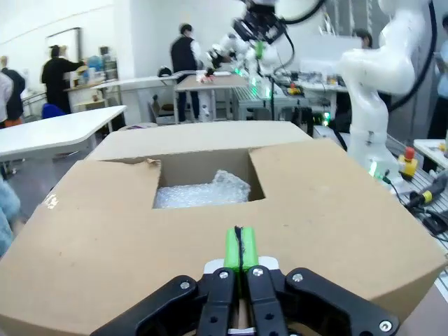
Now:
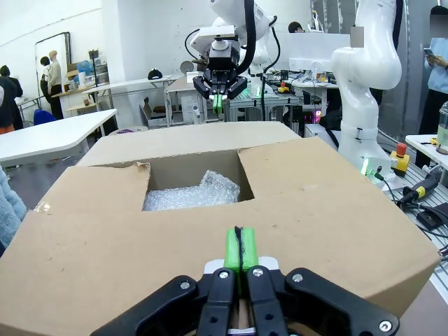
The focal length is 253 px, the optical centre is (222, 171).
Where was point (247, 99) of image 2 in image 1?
[256, 99]
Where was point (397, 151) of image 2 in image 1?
[405, 155]
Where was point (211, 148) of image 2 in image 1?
[222, 146]
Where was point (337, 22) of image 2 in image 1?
[349, 26]
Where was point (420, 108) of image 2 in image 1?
[428, 113]
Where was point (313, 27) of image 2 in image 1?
[325, 30]
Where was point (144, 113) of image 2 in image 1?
[152, 110]
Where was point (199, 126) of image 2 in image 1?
[210, 123]
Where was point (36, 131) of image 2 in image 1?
[44, 125]
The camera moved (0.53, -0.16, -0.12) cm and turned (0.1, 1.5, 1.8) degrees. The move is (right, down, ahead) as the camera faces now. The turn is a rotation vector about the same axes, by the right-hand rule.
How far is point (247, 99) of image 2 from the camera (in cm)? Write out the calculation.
Match in image 1: (256, 99)
Lens distortion: small
Corrected for the turn = (256, 99) rotated by (-0.1, -1.5, -1.8) degrees = (247, 99)
Disparity in x = 247 - 247 = 0 px, too small to triangulate
Depth ≈ 210.0 cm
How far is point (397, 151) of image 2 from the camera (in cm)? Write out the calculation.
Match in image 1: (405, 155)
Lens distortion: too large to triangulate
Depth ≈ 71.1 cm
